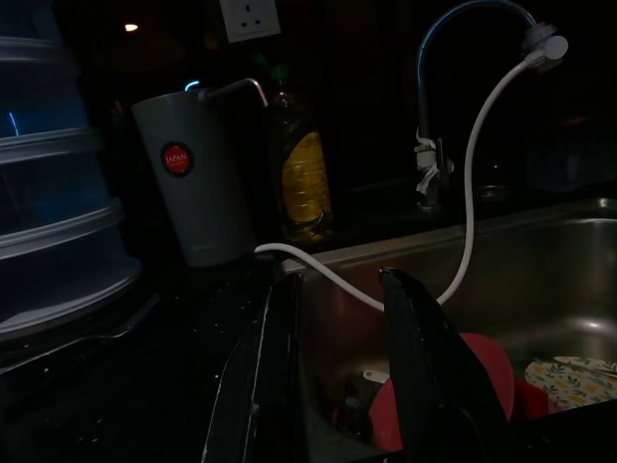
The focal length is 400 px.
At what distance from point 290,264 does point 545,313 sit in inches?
16.60

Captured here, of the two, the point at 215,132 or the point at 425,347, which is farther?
the point at 215,132

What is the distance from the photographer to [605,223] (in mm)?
595

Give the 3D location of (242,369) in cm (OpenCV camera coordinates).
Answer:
(-1.2, 2.5, 7.3)

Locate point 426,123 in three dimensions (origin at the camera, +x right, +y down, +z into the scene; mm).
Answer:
(185, -170, 626)

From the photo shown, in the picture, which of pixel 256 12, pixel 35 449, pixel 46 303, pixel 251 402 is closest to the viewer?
pixel 251 402

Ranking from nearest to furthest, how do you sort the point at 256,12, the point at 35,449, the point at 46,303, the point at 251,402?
the point at 251,402
the point at 35,449
the point at 46,303
the point at 256,12

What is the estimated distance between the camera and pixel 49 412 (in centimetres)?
31.6

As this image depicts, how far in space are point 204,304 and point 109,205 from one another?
0.20 m

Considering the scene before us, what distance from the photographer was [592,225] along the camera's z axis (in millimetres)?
604

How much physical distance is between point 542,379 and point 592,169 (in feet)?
1.16

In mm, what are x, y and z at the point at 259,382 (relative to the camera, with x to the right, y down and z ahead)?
(-9, 26, 69)

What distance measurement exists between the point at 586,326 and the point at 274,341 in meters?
0.72

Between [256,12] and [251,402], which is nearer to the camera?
[251,402]

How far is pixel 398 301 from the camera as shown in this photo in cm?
9.2

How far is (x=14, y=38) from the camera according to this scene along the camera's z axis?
0.43 meters

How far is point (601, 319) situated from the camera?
620mm

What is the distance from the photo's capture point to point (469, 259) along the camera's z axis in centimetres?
60.3

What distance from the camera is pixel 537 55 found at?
0.52m

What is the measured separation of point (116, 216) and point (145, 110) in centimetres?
14.8

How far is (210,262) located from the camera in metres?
0.58

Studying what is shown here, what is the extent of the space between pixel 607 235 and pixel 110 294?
71.1cm

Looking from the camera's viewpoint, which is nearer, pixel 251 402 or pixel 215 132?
pixel 251 402
